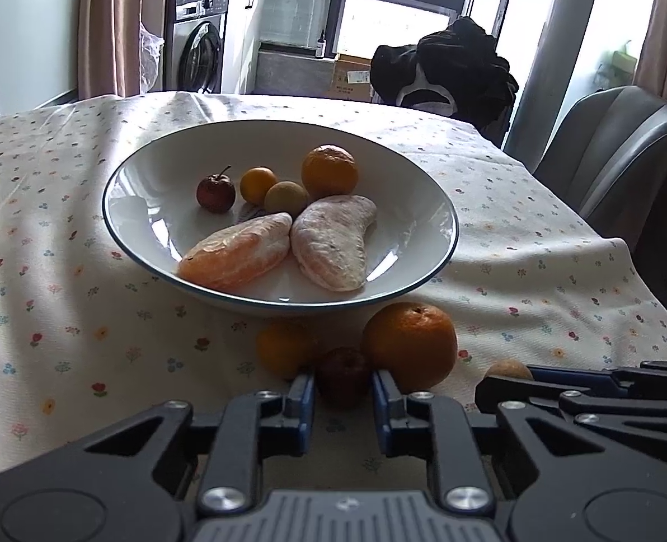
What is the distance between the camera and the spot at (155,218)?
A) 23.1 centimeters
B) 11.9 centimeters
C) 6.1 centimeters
A
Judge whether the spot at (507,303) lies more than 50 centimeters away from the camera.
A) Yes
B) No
B
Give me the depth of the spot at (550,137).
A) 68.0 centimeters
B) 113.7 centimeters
B
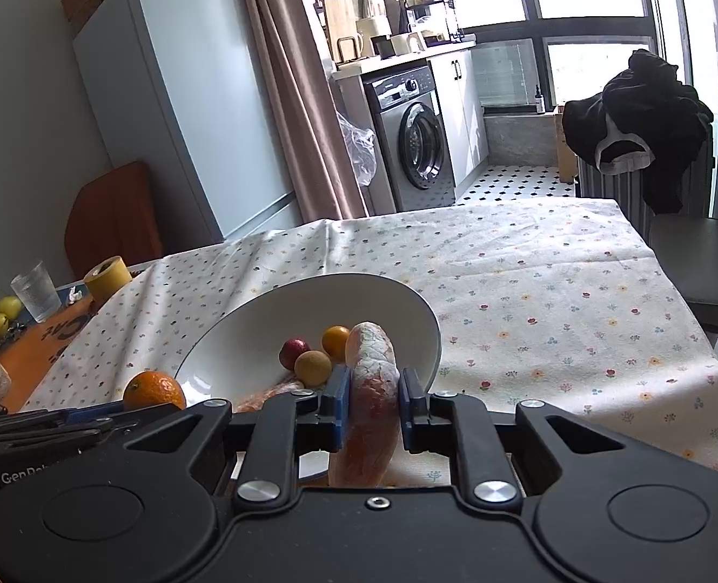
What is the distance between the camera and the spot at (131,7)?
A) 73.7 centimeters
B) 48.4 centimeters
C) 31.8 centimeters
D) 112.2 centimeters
A
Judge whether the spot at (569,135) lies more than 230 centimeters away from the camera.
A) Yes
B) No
B
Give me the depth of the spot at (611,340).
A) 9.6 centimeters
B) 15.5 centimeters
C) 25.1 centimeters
C
